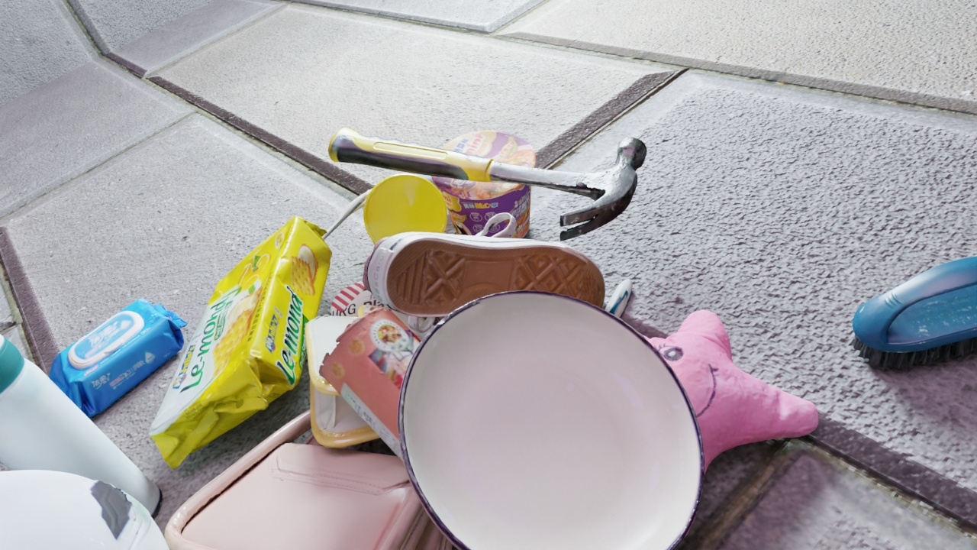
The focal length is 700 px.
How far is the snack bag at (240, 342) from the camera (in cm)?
69.9
